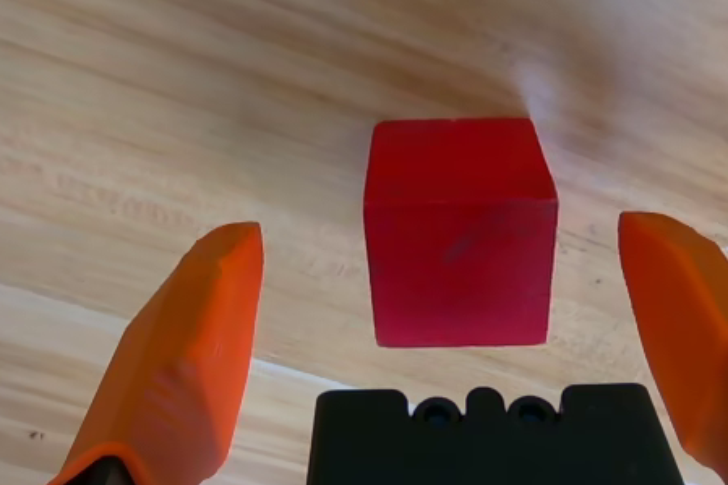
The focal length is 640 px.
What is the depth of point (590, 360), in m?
0.205
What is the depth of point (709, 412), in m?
0.104
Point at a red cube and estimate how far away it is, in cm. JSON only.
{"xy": [459, 232], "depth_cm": 13.1}
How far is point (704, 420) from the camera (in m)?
0.105
